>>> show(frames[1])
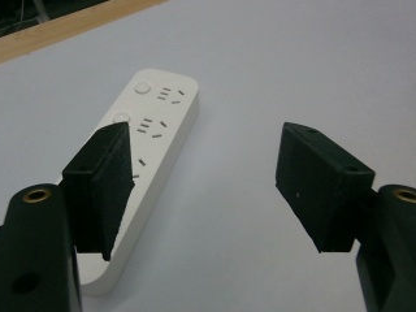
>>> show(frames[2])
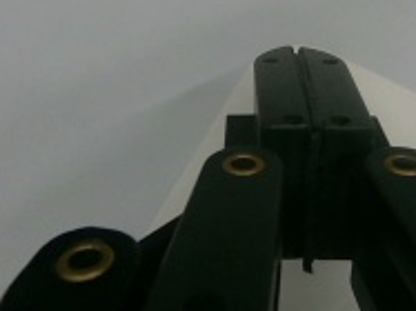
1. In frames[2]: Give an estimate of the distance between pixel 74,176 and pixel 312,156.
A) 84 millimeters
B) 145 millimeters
A) 84 millimeters
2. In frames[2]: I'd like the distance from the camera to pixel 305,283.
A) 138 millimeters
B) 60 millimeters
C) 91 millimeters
C) 91 millimeters
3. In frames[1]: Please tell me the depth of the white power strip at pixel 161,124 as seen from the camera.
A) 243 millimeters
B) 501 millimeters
A) 243 millimeters
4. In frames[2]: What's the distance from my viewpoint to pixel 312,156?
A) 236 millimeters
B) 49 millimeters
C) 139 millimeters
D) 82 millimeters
D) 82 millimeters
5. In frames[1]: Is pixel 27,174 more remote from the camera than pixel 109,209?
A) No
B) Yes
B) Yes
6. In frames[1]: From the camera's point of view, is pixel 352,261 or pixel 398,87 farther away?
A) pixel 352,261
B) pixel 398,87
B) pixel 398,87
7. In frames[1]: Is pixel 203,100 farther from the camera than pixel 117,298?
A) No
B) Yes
B) Yes
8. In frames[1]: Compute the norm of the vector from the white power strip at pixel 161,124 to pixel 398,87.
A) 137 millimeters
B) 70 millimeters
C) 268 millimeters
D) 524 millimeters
C) 268 millimeters
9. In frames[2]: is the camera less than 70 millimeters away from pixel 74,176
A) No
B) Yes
A) No
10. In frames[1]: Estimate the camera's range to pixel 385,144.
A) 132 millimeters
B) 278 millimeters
B) 278 millimeters
